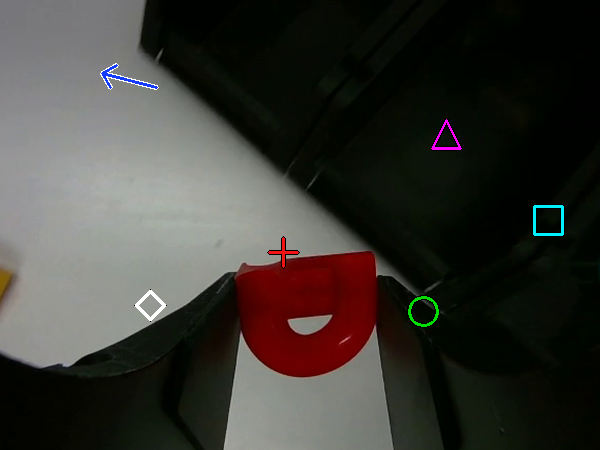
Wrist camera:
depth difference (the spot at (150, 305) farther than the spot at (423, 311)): 15.2 centimeters.
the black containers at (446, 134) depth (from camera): 26.4 centimeters.
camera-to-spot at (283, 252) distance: 25.9 centimeters.
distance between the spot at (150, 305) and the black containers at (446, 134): 21.7 centimeters.
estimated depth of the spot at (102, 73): 27.1 centimeters.
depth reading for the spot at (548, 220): 18.3 centimeters.
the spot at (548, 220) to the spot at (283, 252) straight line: 14.6 centimeters.
